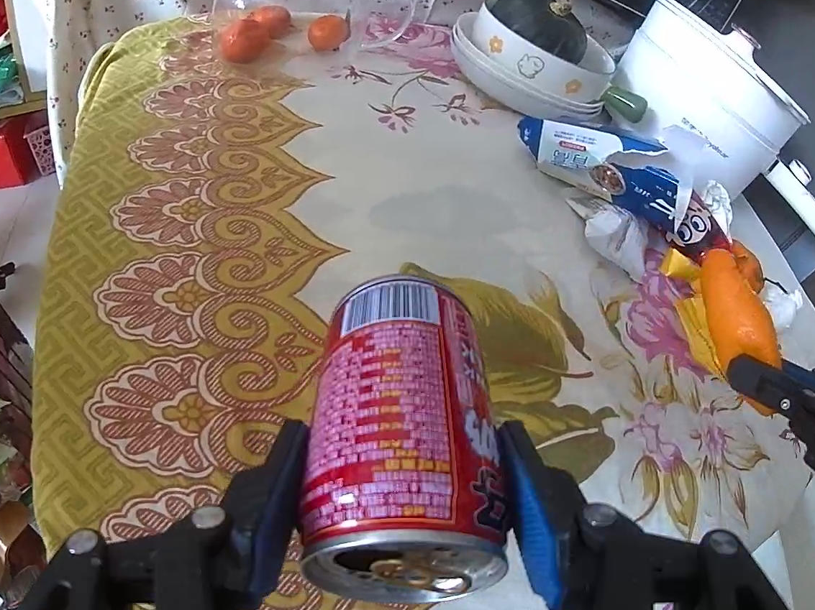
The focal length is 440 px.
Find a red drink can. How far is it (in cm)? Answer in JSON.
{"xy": [403, 498], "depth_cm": 8.3}
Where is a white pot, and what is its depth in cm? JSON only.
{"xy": [698, 77], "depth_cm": 31.1}
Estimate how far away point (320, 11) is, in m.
0.330
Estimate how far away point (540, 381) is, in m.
0.228
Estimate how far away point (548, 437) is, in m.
0.211
